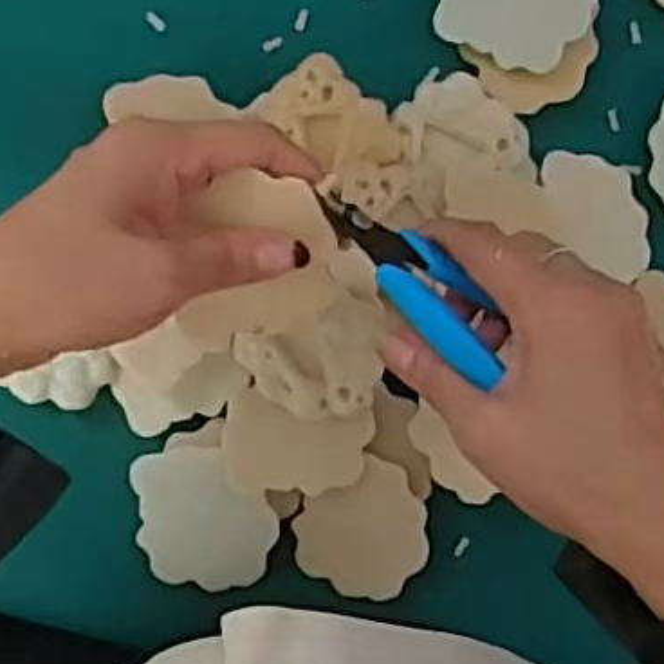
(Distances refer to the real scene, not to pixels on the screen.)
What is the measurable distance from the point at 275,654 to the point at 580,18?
0.955 feet

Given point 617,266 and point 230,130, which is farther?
point 617,266

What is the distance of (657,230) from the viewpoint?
0.471 m

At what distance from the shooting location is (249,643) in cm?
38.2

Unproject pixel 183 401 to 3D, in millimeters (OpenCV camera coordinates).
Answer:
(-63, 30, 453)

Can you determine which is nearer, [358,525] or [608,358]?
[608,358]

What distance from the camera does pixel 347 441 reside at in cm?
44.4

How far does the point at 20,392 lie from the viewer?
456 mm

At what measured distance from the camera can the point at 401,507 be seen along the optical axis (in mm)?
454

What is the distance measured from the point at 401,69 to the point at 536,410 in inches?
8.14

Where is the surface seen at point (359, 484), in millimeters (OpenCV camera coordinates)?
(12, 67, 457)

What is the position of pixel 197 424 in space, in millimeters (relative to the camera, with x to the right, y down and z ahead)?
(-57, 40, 454)

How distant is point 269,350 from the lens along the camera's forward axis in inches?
17.19

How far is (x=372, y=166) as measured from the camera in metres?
0.446

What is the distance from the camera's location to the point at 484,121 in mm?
461

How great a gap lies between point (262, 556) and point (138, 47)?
227mm

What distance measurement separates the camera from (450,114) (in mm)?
461

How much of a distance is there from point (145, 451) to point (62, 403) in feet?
0.135

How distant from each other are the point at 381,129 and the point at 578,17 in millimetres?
97

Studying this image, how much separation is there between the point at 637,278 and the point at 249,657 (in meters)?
0.237
